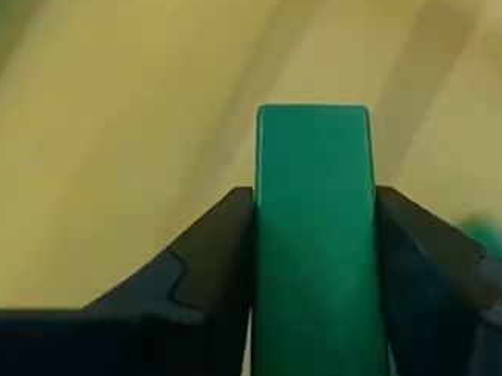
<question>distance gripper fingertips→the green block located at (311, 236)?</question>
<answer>Straight-line range from the fingertips to the green block located at (311, 236): 20 millimetres.</answer>
